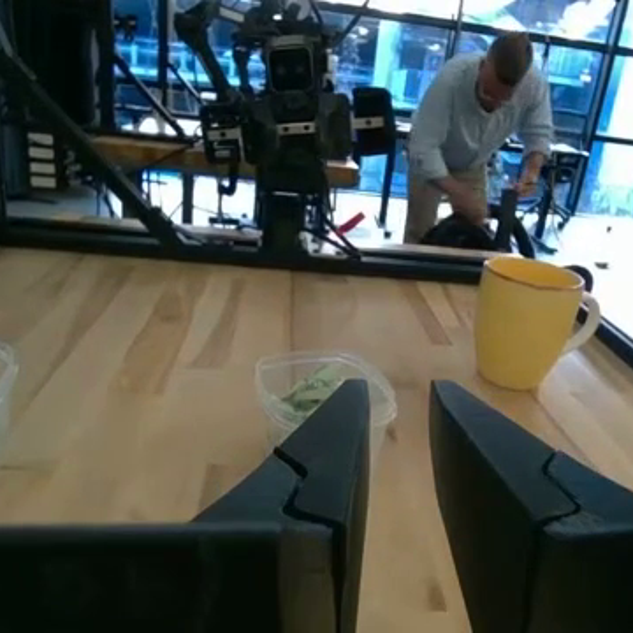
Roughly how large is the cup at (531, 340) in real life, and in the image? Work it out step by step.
Physical span ≈ 11.8 cm
Opposite edges: (522, 389), (547, 263)
Span in the image = √((547 - 522)² + (389 - 263)²) = 128 px
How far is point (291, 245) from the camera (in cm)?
74.1
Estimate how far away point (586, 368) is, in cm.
57.3
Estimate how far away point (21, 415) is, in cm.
38.9
